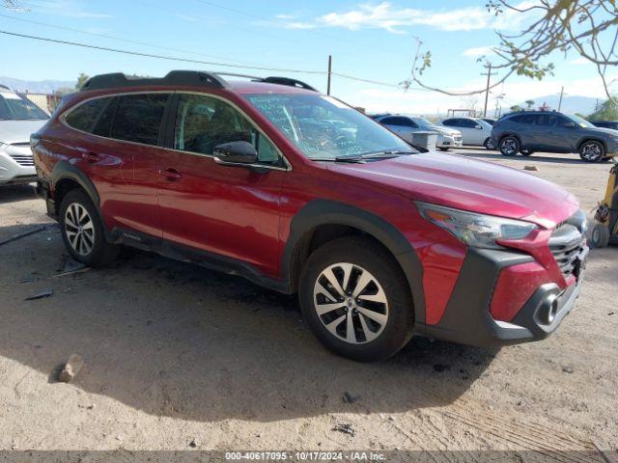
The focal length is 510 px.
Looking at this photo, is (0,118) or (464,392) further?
(0,118)

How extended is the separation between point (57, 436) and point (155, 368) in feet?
2.34

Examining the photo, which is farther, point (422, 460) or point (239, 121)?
point (239, 121)

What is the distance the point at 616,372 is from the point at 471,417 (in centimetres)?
114

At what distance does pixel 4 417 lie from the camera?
2.77 m

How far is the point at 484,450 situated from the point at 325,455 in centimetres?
78

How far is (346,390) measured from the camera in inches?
119

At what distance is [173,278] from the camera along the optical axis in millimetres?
4844

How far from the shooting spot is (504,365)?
3316mm

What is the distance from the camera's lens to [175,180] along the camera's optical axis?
4.00 metres

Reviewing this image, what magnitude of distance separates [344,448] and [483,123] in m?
24.1

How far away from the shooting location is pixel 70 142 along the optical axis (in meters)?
4.98

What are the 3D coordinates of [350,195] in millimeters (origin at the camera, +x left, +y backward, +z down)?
(-250, -3111, -221)

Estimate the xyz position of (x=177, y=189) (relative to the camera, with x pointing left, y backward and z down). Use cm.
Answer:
(103, -400, -33)

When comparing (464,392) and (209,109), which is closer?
(464,392)

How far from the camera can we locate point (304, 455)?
2.48 meters

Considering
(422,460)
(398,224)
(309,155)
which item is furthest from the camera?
(309,155)

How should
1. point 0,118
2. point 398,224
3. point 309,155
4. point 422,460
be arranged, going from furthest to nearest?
point 0,118, point 309,155, point 398,224, point 422,460

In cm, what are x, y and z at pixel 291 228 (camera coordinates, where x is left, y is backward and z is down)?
(12, -337, -2)

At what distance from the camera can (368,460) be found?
2.45 meters

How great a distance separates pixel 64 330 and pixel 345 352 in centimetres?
209

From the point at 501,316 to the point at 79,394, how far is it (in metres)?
2.44

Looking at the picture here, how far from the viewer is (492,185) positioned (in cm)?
323
